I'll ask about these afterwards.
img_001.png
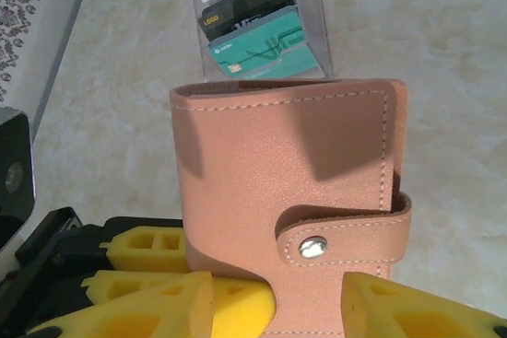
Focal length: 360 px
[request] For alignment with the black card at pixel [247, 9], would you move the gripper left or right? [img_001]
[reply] left
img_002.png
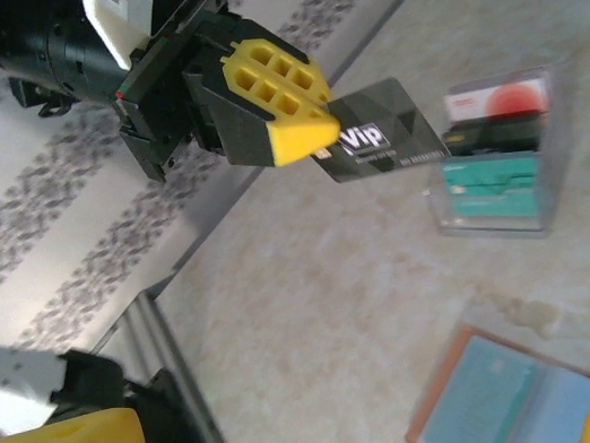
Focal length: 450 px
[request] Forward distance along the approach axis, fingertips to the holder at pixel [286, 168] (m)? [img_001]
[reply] 0.030
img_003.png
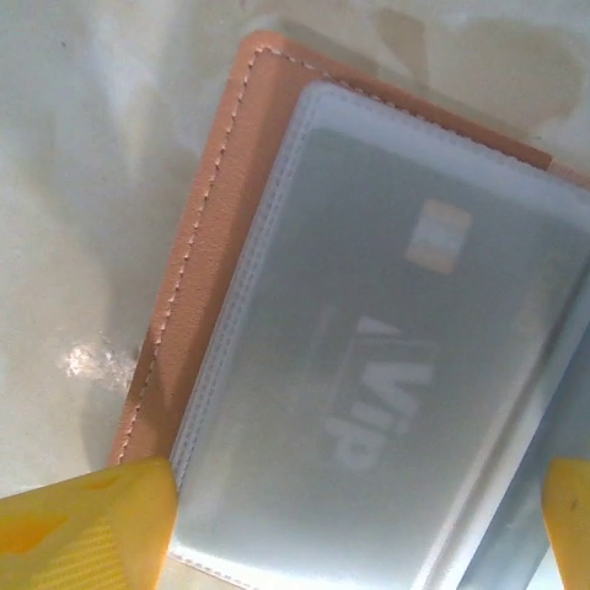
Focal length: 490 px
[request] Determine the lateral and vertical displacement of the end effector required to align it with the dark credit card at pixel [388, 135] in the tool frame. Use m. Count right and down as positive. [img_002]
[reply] (0.015, -0.033)
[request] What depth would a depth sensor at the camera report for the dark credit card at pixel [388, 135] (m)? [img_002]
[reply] 0.225
